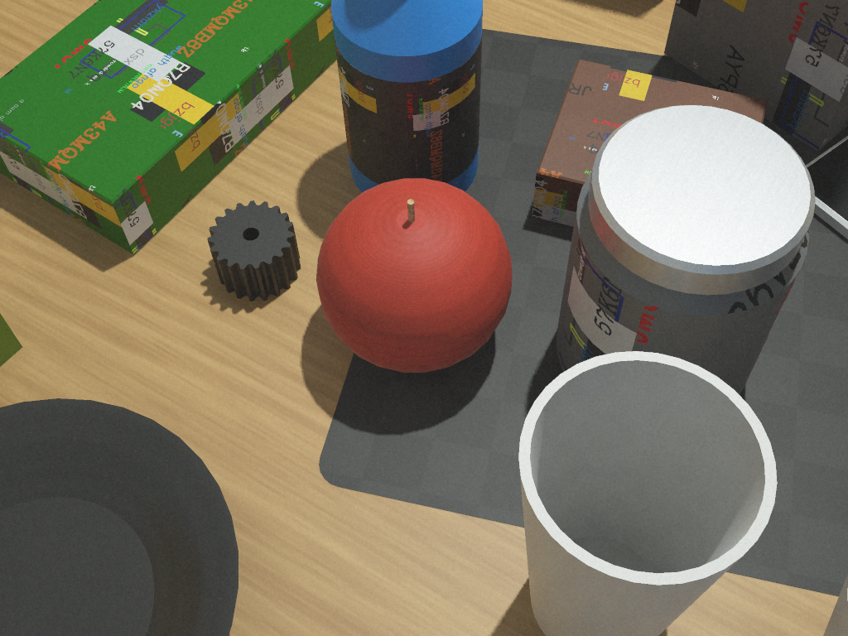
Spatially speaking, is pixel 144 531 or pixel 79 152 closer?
pixel 144 531

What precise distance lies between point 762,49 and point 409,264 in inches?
8.34

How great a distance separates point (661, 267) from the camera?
0.321 m

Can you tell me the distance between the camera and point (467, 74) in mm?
412

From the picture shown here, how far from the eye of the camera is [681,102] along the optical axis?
458 mm

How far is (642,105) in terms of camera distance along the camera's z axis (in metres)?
0.458

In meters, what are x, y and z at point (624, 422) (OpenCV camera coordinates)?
(0.061, 0.032, 0.319)

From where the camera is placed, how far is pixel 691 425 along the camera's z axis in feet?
1.006

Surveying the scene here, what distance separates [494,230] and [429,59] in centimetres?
6.9

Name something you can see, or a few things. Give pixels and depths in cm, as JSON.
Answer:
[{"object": "jar", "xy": [686, 241], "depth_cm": 32.1}]

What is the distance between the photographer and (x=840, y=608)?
0.982 feet

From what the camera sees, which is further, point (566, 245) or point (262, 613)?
point (566, 245)

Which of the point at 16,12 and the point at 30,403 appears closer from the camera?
the point at 30,403

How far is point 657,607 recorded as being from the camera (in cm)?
28.1

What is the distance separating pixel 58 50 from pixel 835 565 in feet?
1.285

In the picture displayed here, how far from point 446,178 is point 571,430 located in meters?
0.172

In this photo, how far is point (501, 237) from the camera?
0.394 meters

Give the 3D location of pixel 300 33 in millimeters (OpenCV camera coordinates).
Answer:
(-57, -132, 483)
